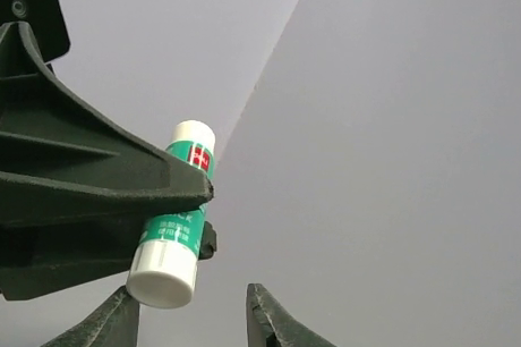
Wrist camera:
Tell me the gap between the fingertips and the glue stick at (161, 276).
approx. 2.8 centimeters
